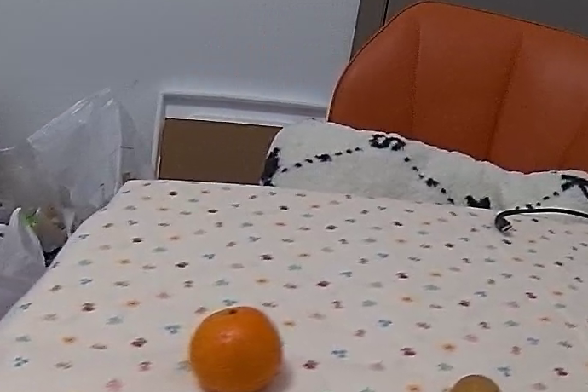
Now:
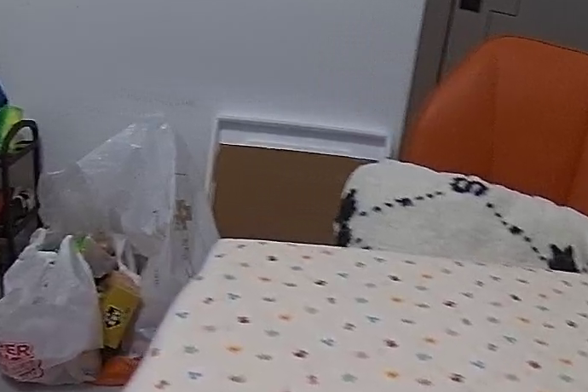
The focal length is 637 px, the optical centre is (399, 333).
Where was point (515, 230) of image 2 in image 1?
[431, 183]
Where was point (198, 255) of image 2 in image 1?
hidden
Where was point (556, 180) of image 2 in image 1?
[476, 136]
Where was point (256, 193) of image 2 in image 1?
[201, 165]
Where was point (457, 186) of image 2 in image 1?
[375, 142]
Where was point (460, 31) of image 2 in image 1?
[398, 4]
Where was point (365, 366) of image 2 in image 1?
[238, 274]
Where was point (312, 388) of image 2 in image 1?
[186, 290]
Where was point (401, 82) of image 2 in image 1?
[342, 55]
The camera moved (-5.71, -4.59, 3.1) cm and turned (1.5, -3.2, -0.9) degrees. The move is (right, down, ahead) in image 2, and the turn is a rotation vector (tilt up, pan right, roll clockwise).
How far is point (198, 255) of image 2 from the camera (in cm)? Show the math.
Match in image 1: hidden, so can't triangulate
Depth ≈ 148.9 cm
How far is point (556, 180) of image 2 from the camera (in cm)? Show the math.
Match in image 1: (476, 136)
Lens distortion: too large to triangulate
Depth ≈ 91.2 cm
